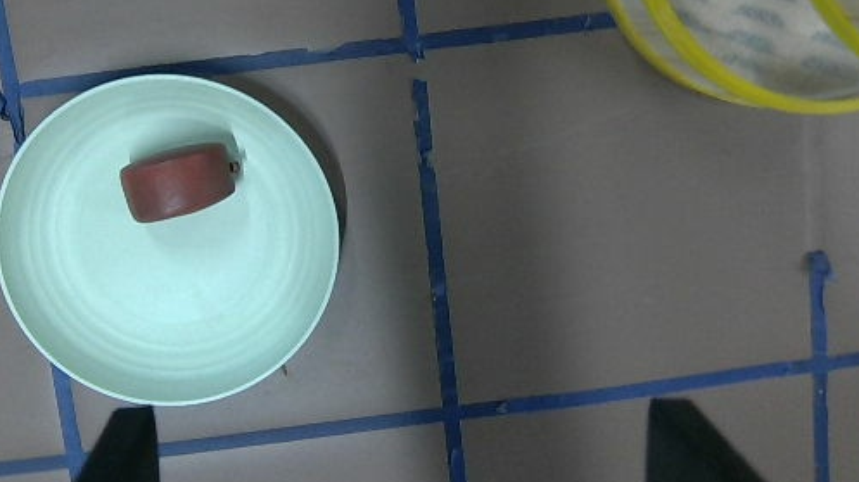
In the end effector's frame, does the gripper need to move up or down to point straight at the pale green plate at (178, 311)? down
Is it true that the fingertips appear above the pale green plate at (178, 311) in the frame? no
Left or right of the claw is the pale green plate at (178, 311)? left
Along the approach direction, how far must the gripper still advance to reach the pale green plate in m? 0.331
